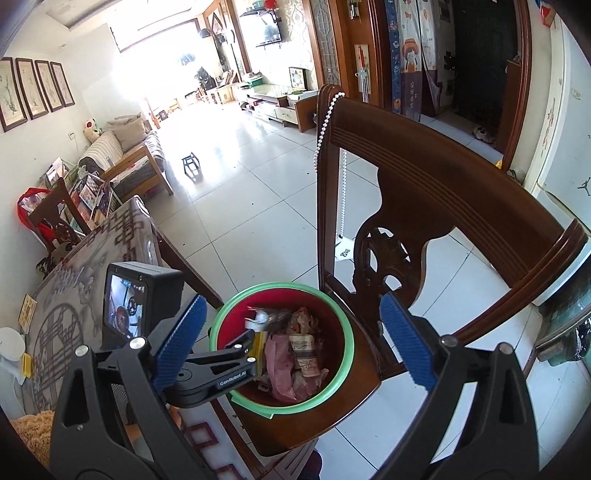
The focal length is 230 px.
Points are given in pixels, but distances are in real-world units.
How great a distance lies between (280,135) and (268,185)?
0.945 m

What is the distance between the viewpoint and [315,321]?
447 millimetres

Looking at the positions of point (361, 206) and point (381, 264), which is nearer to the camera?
point (381, 264)

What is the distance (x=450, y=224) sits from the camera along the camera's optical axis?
222 millimetres

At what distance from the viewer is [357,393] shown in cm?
44.1

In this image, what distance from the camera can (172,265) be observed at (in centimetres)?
80.8

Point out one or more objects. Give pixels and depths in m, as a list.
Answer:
- sofa (122, 151): 2.430 m

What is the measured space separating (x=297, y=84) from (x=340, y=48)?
3.219 ft

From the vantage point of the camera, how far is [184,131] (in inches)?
133.50

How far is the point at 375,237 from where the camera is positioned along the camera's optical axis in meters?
0.367

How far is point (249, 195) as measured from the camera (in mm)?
1751

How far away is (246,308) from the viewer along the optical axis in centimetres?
42.3

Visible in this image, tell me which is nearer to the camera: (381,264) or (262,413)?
(262,413)

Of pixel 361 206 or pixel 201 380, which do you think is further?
pixel 361 206

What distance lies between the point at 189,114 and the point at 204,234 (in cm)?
389.9

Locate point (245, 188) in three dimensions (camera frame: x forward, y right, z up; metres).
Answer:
(1.823, -0.396, 0.352)

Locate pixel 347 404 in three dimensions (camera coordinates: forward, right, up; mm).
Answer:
(424, 130, -423)

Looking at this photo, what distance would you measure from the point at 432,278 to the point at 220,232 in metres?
1.358
